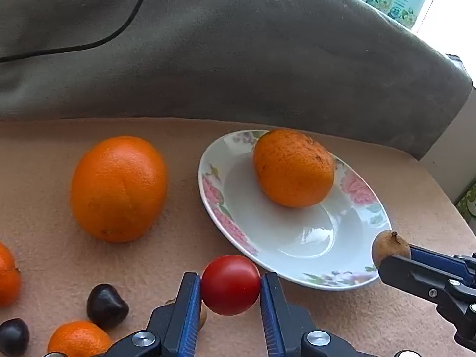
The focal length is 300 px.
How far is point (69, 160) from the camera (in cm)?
22.9
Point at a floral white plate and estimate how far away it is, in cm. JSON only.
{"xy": [319, 246], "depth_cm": 24.4}
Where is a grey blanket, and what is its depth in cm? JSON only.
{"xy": [235, 36], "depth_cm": 23.0}
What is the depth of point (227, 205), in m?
0.229
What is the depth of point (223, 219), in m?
0.203
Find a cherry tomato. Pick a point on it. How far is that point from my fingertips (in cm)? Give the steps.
Where the fingertips would meet: pixel (230, 282), depth ≈ 13.1 cm
Cherry tomato: pixel (230, 281), depth ≈ 11.2 cm
Forward = object depth − fingertip depth = 11.2 − 13.1 = -1.9 cm
Right of the fingertips ≈ 0.0 cm
Down from the fingertips ≈ -0.5 cm
Total distance = √(forward² + right² + down²) = √((-1.9)² + 0.0² + (-0.5)²) = 2.0 cm
